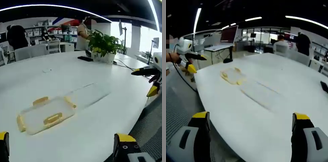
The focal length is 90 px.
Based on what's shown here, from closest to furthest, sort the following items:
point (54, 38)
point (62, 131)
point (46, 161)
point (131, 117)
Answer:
point (46, 161) → point (62, 131) → point (131, 117) → point (54, 38)

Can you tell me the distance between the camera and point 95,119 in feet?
0.901

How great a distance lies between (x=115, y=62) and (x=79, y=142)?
0.918 meters

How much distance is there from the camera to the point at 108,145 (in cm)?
19.5

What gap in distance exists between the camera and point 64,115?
0.891 ft

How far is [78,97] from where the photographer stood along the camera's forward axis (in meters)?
0.365

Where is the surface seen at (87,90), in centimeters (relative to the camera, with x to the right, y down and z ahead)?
(2.9, 4.2, 42.2)

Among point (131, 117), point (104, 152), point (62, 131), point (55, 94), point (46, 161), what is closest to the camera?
point (46, 161)

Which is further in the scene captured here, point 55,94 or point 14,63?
point 14,63

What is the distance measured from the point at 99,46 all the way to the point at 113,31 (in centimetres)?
595.8

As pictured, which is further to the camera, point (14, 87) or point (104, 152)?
point (14, 87)

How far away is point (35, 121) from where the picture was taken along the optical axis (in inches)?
9.21

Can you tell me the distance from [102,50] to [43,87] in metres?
0.666

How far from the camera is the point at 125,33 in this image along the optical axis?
6.382 ft

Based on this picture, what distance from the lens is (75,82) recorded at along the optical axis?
1.565 feet

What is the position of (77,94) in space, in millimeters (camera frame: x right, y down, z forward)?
(-13, 59, 383)

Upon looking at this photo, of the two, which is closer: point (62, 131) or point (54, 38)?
point (62, 131)

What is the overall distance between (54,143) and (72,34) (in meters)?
6.096

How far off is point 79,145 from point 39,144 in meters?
0.103

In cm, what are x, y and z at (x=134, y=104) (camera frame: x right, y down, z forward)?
(25.6, 9.7, 35.9)

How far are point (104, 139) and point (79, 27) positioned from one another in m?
1.767

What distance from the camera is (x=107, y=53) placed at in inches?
33.54

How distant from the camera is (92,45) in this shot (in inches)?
36.53
